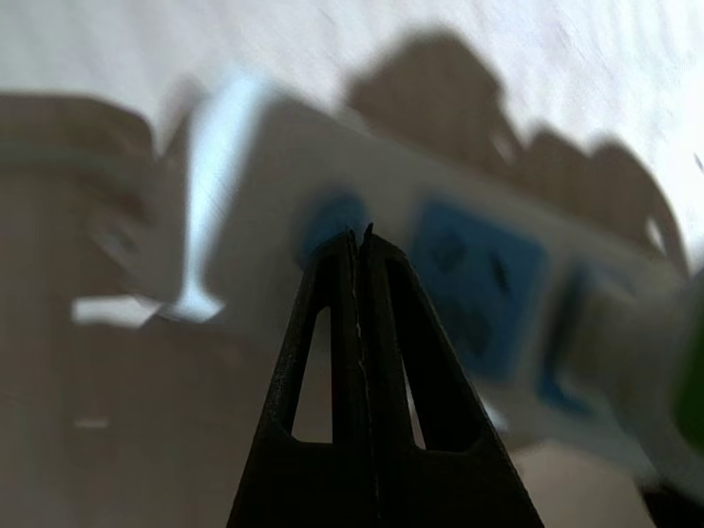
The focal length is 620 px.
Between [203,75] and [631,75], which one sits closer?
[203,75]

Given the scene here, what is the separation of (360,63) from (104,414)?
0.370 feet

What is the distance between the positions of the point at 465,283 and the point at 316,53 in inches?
2.75

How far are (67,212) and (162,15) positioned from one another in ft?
0.17

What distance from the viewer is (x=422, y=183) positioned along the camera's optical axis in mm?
153

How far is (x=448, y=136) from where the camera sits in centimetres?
18.3

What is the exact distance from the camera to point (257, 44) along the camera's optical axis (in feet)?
0.50

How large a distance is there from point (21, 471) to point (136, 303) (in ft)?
0.16

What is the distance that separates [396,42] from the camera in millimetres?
170

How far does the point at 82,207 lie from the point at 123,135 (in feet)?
0.07

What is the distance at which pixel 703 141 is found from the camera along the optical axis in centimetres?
22.2

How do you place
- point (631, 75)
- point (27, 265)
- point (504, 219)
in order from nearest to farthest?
point (27, 265) < point (504, 219) < point (631, 75)

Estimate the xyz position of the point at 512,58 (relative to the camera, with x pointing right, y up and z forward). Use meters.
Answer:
(0.047, 0.060, 0.187)

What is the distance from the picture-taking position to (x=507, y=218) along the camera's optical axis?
15.8cm

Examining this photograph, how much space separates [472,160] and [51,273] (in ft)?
0.40

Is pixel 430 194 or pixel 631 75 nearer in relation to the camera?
pixel 430 194

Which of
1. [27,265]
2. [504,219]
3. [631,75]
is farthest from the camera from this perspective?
[631,75]

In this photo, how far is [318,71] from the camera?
0.16 meters

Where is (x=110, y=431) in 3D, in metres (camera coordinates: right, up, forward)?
(-0.061, -0.043, 0.152)

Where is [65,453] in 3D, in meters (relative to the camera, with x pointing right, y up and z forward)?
(-0.071, -0.047, 0.148)

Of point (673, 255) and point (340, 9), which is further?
point (673, 255)

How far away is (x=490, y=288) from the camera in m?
0.16

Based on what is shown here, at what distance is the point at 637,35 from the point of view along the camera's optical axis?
0.671 ft
